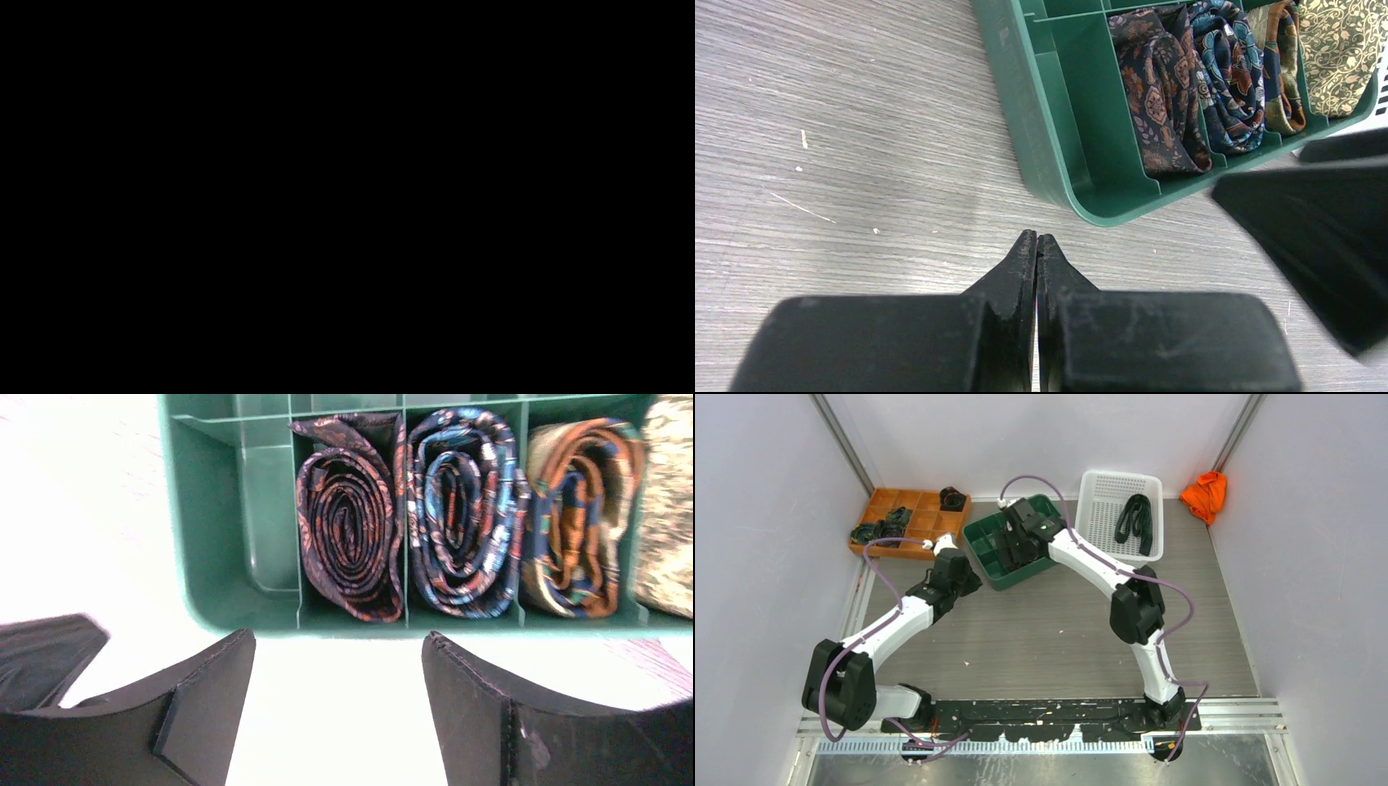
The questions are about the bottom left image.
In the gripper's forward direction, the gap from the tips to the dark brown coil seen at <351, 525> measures 8.0 centimeters.
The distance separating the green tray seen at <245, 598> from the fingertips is 12.1 centimeters.
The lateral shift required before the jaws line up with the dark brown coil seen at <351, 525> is 0.9 centimeters right.
